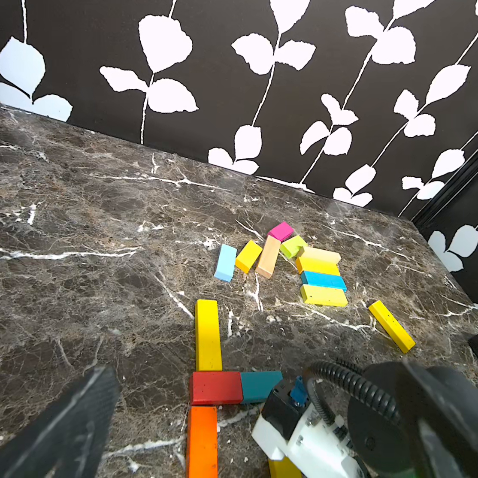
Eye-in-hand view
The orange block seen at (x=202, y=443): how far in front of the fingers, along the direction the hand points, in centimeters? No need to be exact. Looks like 10cm.
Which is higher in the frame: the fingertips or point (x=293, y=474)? In the frame, the fingertips appear higher than point (x=293, y=474).
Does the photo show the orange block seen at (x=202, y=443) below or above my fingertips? The orange block seen at (x=202, y=443) appears below the fingertips in the photo.
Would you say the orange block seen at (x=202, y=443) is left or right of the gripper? Confirmed: left.
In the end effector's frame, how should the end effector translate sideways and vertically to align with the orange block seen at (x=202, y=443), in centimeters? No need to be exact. Move the gripper 5cm left and 24cm down.
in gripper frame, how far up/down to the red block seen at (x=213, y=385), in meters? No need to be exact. It's 0.23m down.
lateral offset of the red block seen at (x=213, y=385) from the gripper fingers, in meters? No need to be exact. Roughly 0.04m left.
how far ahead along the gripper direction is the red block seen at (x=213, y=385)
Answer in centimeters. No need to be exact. That'd be 15cm.
